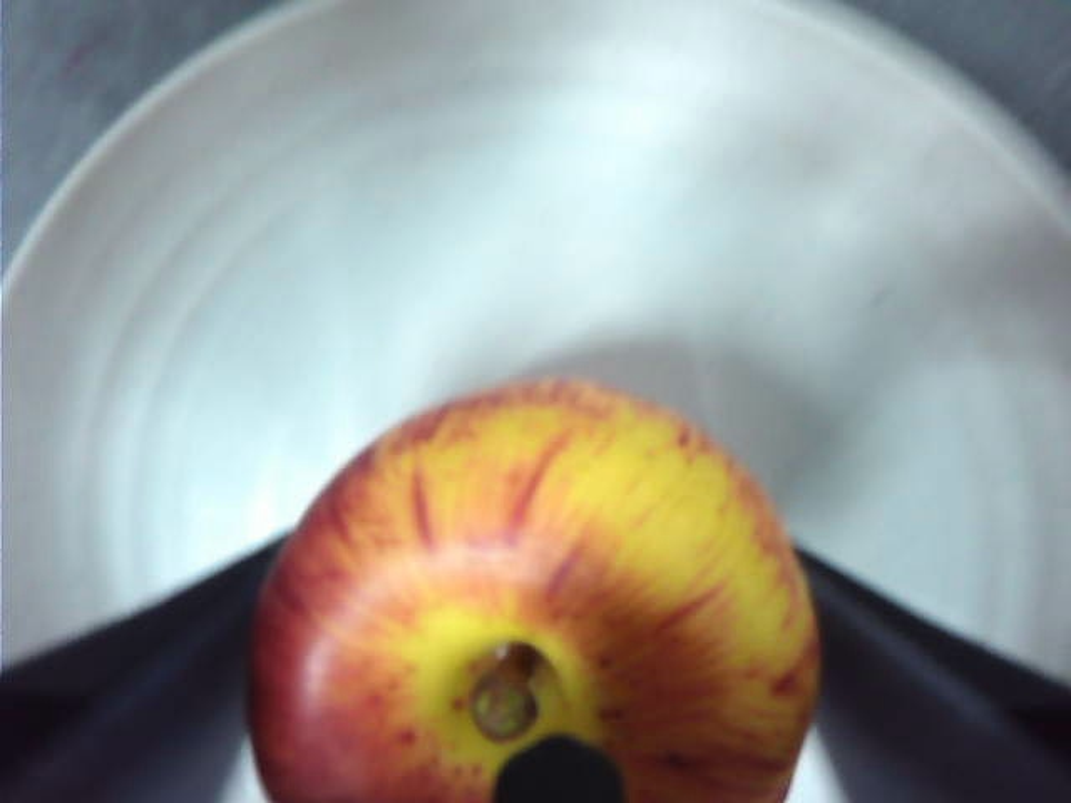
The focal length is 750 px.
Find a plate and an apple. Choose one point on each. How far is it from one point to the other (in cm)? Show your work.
Plate: at (504, 219), depth ~ 14.0 cm
Apple: at (536, 588), depth ~ 7.5 cm
Difference in the image plane ~ 5.3 cm
Depth difference = 14.0 - 7.5 = 6.5 cm
Total distance = sqrt(difference in the image plane**2 + depth difference**2) = sqrt(5.3**2 + 6.5**2) = 8.4 cm
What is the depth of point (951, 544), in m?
0.138
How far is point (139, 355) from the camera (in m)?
0.147
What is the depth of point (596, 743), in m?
0.077
